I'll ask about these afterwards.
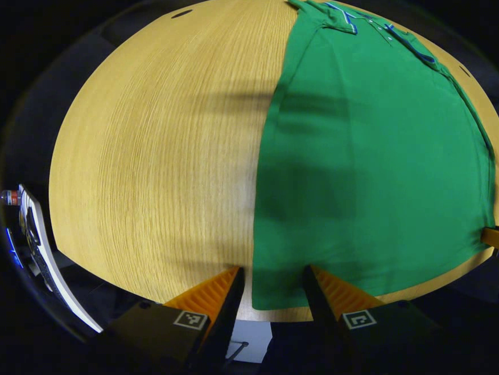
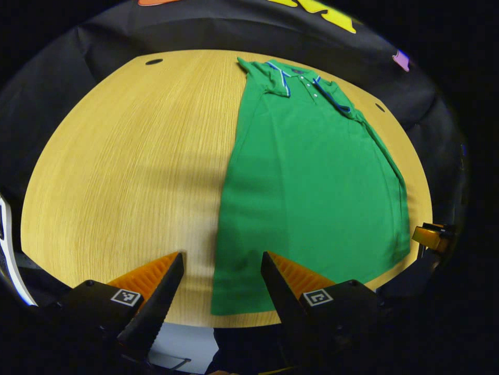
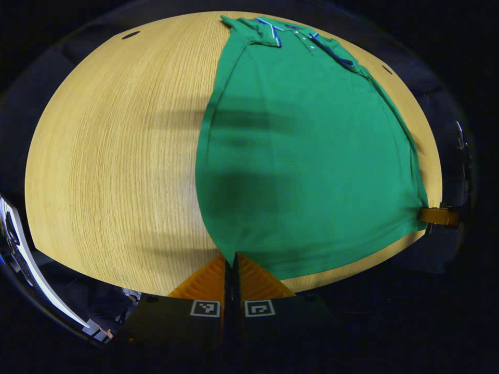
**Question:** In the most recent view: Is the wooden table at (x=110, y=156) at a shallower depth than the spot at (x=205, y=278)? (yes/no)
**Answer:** no

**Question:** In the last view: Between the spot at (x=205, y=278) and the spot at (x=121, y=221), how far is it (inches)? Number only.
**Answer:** 5

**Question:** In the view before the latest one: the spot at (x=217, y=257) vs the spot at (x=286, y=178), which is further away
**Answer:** spot at (x=286, y=178)

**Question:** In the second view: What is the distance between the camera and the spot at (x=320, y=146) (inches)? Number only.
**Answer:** 9

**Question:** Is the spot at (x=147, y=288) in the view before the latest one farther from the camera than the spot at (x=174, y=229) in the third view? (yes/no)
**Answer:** no

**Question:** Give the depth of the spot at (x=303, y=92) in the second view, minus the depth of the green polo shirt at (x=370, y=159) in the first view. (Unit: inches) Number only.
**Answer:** 7

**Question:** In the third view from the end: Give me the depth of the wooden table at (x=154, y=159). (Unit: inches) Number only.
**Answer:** 5

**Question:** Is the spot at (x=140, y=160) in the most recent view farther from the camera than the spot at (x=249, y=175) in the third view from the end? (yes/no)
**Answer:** yes

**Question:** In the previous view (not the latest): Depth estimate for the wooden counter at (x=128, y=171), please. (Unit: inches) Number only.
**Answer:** 6

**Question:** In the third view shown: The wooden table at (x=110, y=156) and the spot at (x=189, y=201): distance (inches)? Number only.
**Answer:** 5

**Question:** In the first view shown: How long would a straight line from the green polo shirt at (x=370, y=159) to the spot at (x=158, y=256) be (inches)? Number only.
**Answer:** 8

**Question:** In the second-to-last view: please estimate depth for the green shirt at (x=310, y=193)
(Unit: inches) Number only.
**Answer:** 8

